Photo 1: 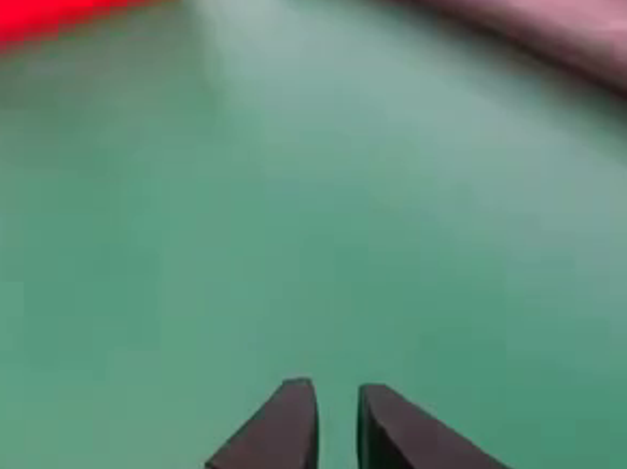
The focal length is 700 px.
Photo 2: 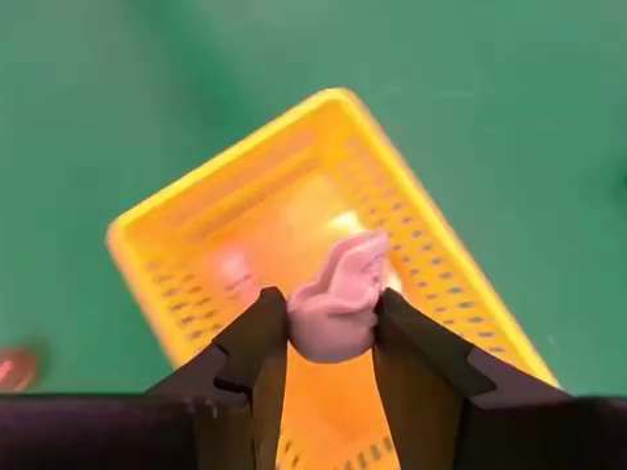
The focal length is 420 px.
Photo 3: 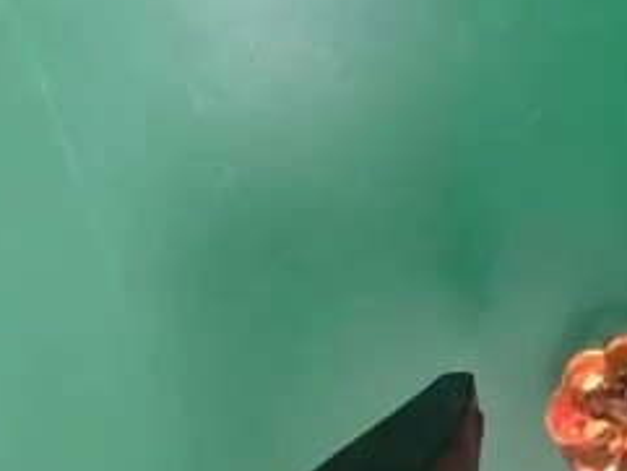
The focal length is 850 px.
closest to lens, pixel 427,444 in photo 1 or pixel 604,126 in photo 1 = pixel 427,444 in photo 1
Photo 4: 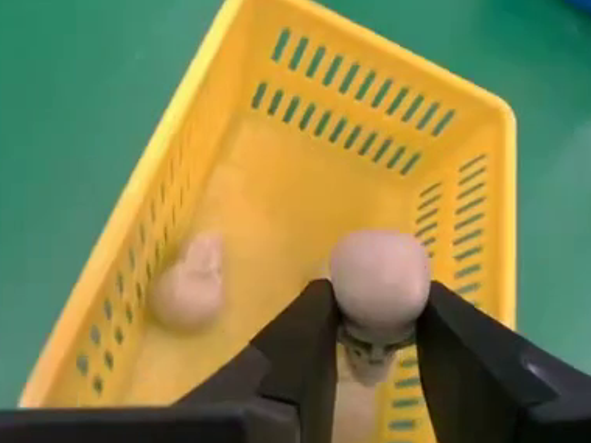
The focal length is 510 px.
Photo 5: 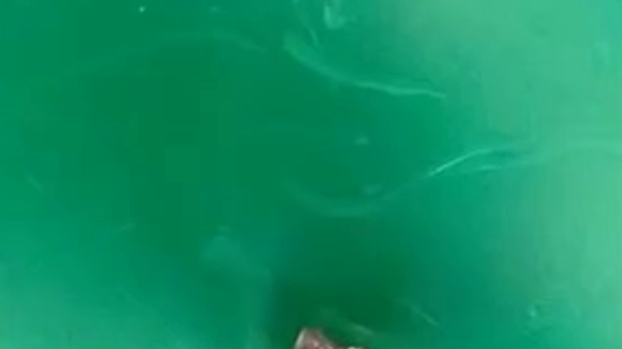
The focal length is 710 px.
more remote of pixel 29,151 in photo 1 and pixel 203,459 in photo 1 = pixel 29,151 in photo 1
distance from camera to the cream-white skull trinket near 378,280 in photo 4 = 3.6 inches
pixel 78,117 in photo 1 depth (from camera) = 12.2 inches
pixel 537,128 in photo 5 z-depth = 4.1 inches
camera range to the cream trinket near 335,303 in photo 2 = 3.7 inches
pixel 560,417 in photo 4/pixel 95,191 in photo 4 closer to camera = pixel 560,417 in photo 4
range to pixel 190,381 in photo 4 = 6.3 inches
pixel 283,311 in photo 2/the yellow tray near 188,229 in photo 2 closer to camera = pixel 283,311 in photo 2
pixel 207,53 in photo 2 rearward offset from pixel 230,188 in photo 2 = 2.2 inches
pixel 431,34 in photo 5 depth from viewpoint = 3.9 inches
